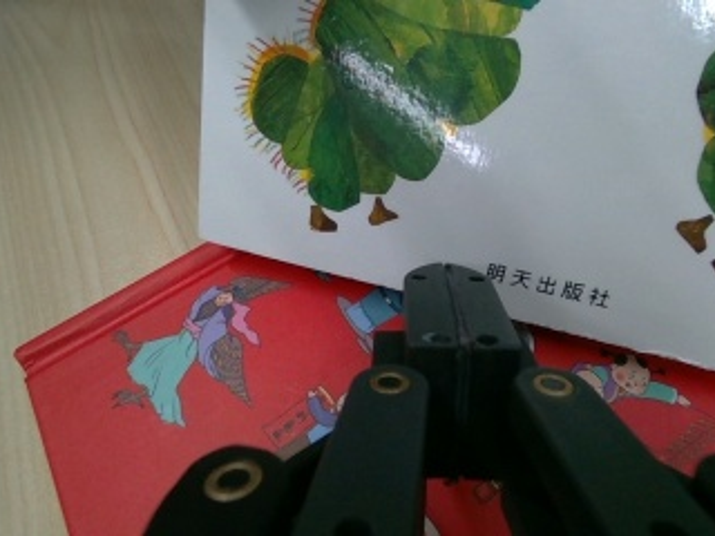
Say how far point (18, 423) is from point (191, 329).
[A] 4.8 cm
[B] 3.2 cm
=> A
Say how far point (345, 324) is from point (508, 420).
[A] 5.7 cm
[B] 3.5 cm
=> A
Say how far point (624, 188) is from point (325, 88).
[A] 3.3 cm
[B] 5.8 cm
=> B
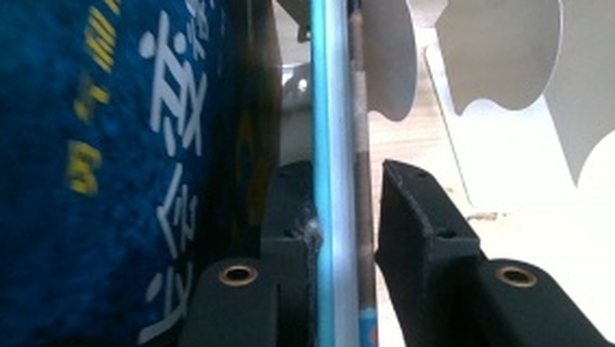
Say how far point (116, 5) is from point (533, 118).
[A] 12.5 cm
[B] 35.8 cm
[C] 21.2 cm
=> B
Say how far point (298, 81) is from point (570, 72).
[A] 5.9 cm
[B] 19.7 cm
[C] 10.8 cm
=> B
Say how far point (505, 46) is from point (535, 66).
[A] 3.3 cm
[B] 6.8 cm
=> A
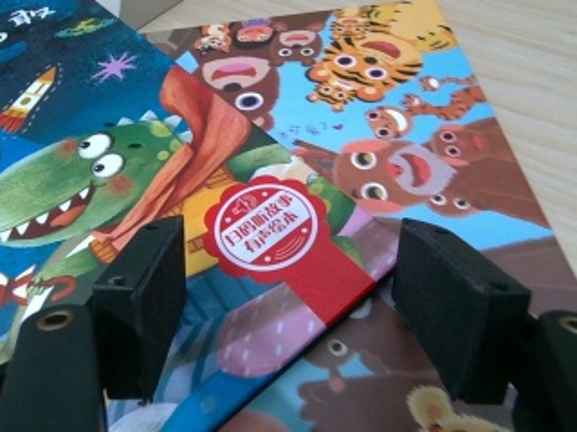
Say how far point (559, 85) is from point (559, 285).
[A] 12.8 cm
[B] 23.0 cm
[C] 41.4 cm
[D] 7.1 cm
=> A
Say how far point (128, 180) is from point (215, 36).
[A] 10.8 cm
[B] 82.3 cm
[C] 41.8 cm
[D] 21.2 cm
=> A
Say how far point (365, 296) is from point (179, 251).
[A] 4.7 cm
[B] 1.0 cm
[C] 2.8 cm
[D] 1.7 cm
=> A
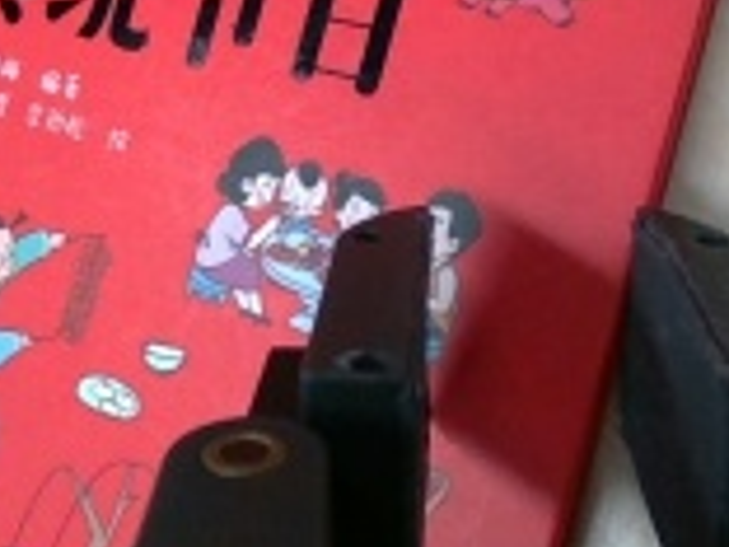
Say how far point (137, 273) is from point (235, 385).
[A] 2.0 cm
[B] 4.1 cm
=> A
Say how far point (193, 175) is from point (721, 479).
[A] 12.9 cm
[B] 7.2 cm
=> B
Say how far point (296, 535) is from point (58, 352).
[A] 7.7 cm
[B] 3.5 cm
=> A
